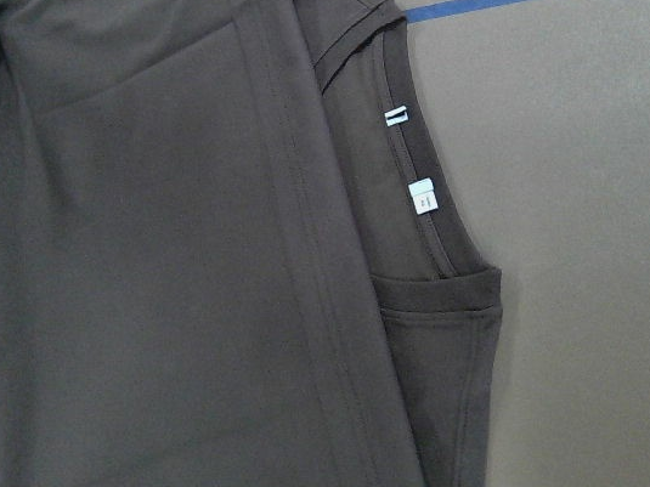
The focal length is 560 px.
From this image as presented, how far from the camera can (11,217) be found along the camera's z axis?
441 millimetres

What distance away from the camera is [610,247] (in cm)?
27.0

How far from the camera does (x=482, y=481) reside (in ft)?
0.883

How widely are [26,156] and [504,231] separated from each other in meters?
0.374

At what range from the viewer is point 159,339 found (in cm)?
36.2

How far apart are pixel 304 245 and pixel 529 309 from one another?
0.132 meters

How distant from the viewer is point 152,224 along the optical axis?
389 millimetres

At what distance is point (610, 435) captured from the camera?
25.3cm

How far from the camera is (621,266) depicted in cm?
26.7

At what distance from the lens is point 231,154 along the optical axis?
37.4 cm

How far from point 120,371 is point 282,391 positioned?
116 mm

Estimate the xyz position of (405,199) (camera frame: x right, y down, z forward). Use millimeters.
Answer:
(46, -25, 318)

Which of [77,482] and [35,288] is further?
[35,288]

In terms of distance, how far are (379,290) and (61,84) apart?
1.061 ft

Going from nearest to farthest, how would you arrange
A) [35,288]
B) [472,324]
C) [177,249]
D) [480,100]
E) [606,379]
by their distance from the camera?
[606,379]
[472,324]
[480,100]
[177,249]
[35,288]

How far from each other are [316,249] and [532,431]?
14.9 centimetres

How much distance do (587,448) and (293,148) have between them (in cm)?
23.0

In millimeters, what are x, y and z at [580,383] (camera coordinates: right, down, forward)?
(120, 65, 263)

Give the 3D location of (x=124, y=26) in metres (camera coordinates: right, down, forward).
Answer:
(-0.159, -0.173, 0.444)

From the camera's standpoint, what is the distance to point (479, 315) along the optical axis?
28.7 centimetres

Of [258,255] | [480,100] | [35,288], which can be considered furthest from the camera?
[35,288]

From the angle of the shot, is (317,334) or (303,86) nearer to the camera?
(317,334)
